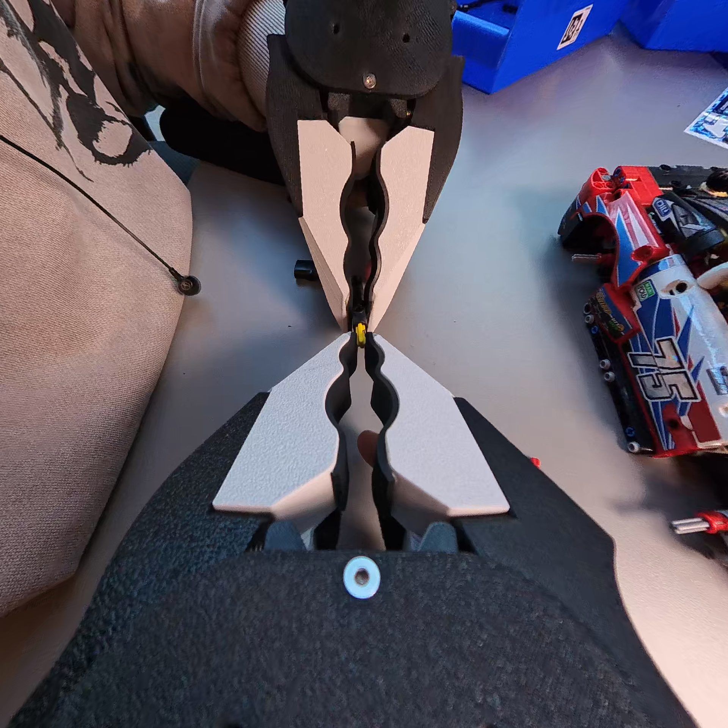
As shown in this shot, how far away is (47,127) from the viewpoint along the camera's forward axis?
0.494 ft

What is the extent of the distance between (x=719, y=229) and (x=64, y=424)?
1.026 feet

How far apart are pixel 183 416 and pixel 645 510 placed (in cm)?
23.8

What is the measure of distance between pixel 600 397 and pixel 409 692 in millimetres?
189

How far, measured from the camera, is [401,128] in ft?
0.492

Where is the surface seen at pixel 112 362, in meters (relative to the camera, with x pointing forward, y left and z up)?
(0.151, 0.124, 0.001)

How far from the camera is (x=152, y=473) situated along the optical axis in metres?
0.152

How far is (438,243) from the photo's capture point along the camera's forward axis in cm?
22.9

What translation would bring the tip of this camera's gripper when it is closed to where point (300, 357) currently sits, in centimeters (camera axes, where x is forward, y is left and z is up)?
(3.0, 3.8, -1.1)

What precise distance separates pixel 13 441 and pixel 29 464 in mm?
11

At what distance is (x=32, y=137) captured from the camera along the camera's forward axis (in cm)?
14.2

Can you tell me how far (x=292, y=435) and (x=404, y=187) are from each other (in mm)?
130

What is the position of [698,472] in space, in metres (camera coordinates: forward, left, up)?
(0.156, -0.172, -0.055)

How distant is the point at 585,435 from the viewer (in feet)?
0.540

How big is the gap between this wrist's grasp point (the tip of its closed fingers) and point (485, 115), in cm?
31.3

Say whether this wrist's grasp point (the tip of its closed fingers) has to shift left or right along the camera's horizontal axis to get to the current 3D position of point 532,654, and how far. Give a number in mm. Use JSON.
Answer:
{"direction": "right", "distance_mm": 23}

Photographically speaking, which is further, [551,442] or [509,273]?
[509,273]

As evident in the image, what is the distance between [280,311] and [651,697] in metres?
0.199

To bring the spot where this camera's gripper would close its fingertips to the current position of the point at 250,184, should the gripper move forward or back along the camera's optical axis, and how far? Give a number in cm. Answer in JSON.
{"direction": "forward", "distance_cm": 10.5}

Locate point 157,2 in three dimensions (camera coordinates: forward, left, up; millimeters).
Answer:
(194, 132, 230)

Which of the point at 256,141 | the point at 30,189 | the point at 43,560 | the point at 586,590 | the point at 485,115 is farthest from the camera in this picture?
the point at 485,115

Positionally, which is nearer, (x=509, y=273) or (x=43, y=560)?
(x=43, y=560)

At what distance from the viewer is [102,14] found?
20.5cm

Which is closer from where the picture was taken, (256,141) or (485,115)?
(256,141)

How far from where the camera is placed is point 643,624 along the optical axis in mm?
128

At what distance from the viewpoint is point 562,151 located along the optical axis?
0.286 metres

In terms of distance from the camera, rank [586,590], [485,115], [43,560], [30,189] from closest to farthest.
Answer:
[586,590]
[43,560]
[30,189]
[485,115]
